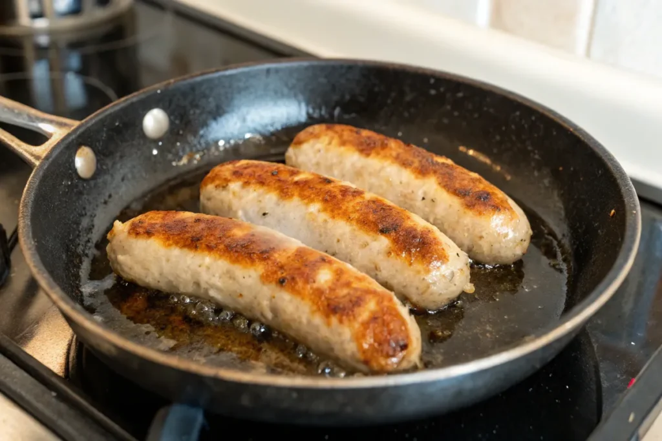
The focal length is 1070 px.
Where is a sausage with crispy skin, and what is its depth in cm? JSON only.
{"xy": [268, 285], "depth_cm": 44.2}
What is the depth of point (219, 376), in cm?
36.8
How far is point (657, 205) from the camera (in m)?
0.541
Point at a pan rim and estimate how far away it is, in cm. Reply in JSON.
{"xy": [366, 381], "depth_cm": 36.4}
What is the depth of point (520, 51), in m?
0.590
